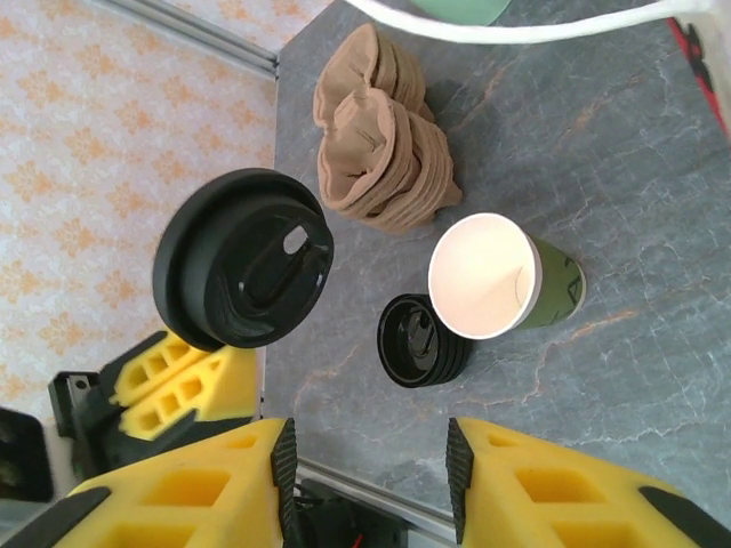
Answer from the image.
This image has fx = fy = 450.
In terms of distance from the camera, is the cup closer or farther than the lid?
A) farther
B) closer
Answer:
A
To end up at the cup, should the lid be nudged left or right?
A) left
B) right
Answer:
B
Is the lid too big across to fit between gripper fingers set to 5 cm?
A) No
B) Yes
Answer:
B
